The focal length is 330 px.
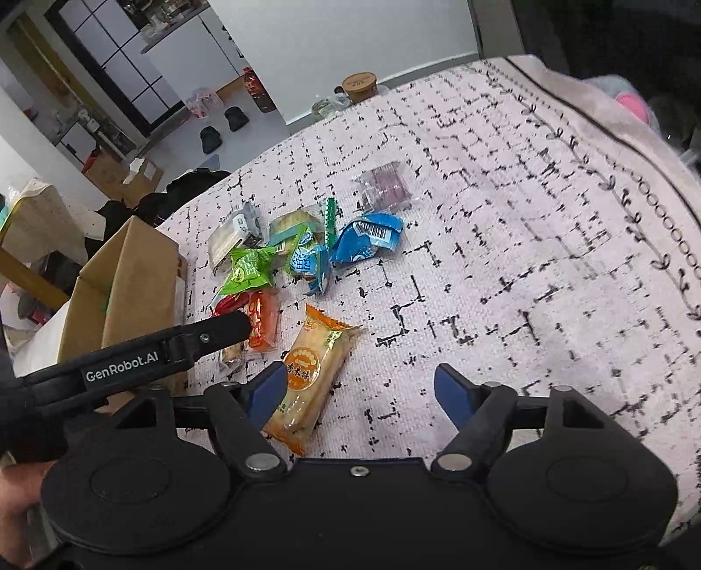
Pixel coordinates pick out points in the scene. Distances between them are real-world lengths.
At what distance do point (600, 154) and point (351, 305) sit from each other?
255mm

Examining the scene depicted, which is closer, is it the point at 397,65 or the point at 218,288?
the point at 218,288

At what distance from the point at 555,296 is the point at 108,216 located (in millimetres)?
1579

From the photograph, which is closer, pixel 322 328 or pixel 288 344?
pixel 322 328

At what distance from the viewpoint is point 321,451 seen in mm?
203

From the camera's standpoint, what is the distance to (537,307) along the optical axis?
18.4 cm

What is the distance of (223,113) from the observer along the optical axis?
1.809 metres

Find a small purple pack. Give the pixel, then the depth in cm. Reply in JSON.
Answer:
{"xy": [386, 187], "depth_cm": 26.3}

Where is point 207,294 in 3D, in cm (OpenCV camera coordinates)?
(-16.8, 0.6, 33.3)

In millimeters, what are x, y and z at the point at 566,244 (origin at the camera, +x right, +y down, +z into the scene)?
(150, -33, 202)

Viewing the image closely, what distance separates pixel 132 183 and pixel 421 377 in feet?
6.480

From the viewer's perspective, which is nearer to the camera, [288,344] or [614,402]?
[614,402]

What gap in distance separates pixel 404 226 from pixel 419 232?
15 millimetres

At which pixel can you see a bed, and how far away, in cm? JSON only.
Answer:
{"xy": [548, 228], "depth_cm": 21.2}

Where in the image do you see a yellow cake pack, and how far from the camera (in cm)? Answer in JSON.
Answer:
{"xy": [311, 373], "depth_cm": 21.1}

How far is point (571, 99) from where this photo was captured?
242 mm

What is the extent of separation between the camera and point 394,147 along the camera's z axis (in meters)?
0.301

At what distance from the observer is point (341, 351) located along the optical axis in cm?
22.2

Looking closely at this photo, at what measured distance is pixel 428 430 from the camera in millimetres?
187

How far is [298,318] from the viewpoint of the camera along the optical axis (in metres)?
0.269
